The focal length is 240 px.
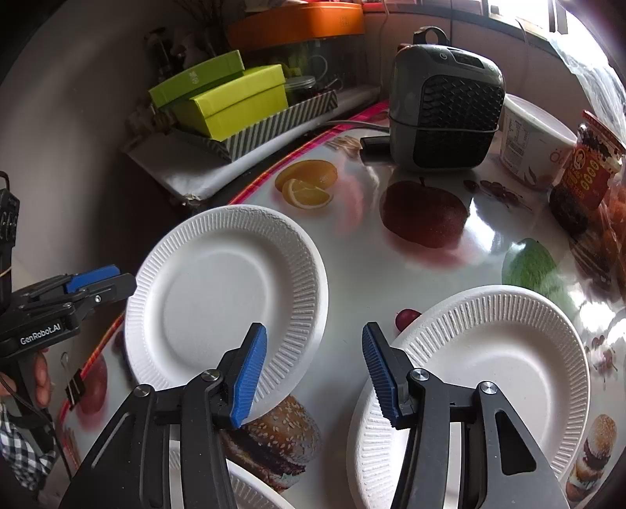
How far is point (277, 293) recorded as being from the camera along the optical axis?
166 mm

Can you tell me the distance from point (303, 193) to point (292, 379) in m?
0.168

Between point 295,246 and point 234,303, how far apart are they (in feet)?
0.199

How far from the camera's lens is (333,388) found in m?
0.129

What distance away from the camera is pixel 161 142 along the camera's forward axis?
1.573ft

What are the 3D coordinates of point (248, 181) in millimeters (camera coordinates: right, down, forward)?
(-97, -127, 341)

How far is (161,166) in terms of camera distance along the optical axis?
0.372m

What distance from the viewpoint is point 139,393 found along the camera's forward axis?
61 millimetres

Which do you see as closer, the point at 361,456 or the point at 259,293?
the point at 361,456

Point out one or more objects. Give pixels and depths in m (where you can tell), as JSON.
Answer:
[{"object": "table", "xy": [391, 274], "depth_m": 0.164}, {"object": "jar", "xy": [583, 172]}, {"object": "white tub", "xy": [528, 141]}]

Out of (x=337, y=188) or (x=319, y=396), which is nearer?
(x=319, y=396)

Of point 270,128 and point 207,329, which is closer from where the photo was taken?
point 207,329

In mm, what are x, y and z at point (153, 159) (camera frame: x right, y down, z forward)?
(-359, -240, 418)

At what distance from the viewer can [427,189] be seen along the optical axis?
0.207m

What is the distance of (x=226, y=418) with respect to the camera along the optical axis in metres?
0.061

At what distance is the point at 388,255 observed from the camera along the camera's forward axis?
0.173 m

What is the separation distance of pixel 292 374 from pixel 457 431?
10.5 cm

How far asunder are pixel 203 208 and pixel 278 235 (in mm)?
191
